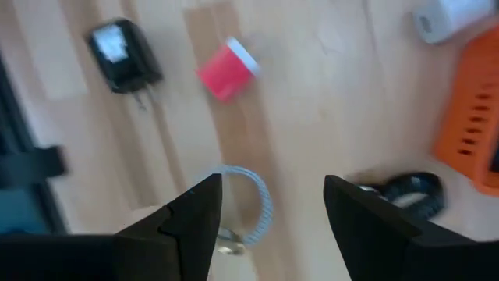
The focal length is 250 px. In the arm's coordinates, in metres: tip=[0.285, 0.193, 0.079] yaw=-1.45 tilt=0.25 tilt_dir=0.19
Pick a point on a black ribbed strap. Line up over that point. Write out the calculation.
Black ribbed strap: at (26, 168)
Spot straight below the gripper: (265, 152)
Error right in the picture ≈ -0.185 m
Error up in the picture ≈ -0.012 m
Picture right, in the arm's axes = (cos(yaw), sin(yaw)) = (cos(-1.45), sin(-1.45)) = (0.121, -0.993)
Picture up, in the arm's axes = (-sin(yaw), cos(yaw)) = (0.993, 0.121)
Move = error right × picture right + error up × picture up = -0.185 × (0.121, -0.993) + (-0.012) × (0.993, 0.121) = (-0.034, 0.182) m
Goal = tip + move = (0.285, 0.193) + (-0.034, 0.182) = (0.251, 0.375) m
Distance to move = √((-0.034)² + 0.182²) = 0.185 m
Lined up before the move (within 0.02 m)? 0.185 ≥ 0.02, so no
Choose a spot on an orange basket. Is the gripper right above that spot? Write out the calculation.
Orange basket: at (465, 147)
Spot straight below the gripper: (265, 152)
Error right in the picture ≈ 0.126 m
Error up in the picture ≈ 0.009 m
Picture right, in the arm's axes = (cos(yaw), sin(yaw)) = (cos(-1.45), sin(-1.45)) = (0.121, -0.993)
Picture up, in the arm's axes = (-sin(yaw), cos(yaw)) = (0.993, 0.121)
Move = error right × picture right + error up × picture up = 0.126 × (0.121, -0.993) + 0.009 × (0.993, 0.121) = (0.024, -0.124) m
Goal = tip + move = (0.285, 0.193) + (0.024, -0.124) = (0.309, 0.069) m
Distance to move = √(0.024² + (-0.124)²) = 0.126 m
Lined up (within 0.02 m)? 0.126 ≥ 0.02, so no
